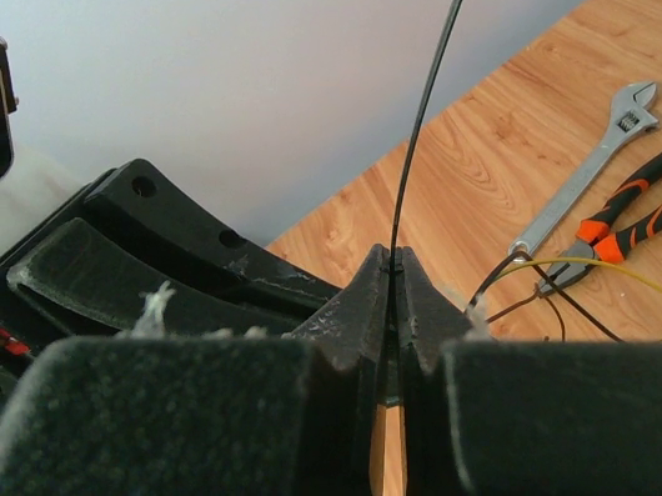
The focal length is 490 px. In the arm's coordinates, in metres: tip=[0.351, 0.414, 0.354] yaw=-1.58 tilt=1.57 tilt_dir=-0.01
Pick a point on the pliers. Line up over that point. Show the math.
Pliers: pixel (595, 243)
Going straight down, the gripper lands at: (594, 464)
Error right in the image ≈ 0.050 m
Error up in the image ≈ 0.180 m
Image right, in the arm's axes = (cos(yaw), sin(yaw)) = (cos(-1.58), sin(-1.58)) = (-0.009, -1.000)
Image up, in the arm's axes = (-sin(yaw), cos(yaw)) = (1.000, -0.009)
Move = error right × image right + error up × image up = 0.050 × (-0.009, -1.000) + 0.180 × (1.000, -0.009) = (0.180, -0.052) m
Goal = tip + move = (0.351, 0.414) + (0.180, -0.052) = (0.531, 0.362) m
Length of the move = √(0.180² + (-0.052)²) = 0.187 m
Lined up before moving (within 0.02 m)? 0.187 ≥ 0.02, so no
